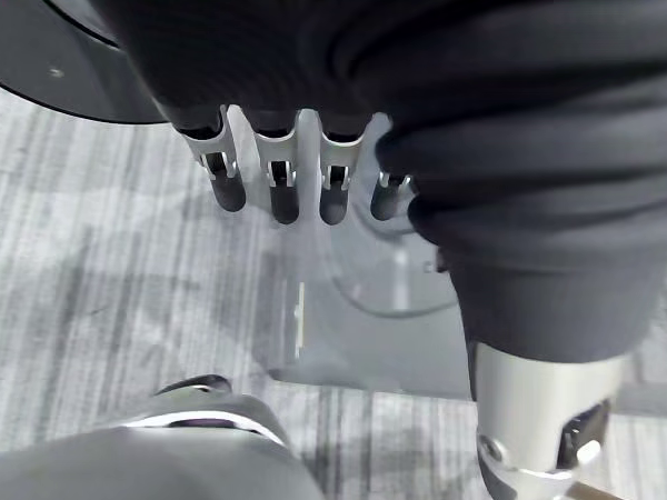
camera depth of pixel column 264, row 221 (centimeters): 61.1
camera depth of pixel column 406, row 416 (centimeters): 58.8
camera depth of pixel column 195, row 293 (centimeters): 54.7
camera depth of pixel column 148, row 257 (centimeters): 54.2
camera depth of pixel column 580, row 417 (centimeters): 7.6
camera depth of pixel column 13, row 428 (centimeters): 44.2
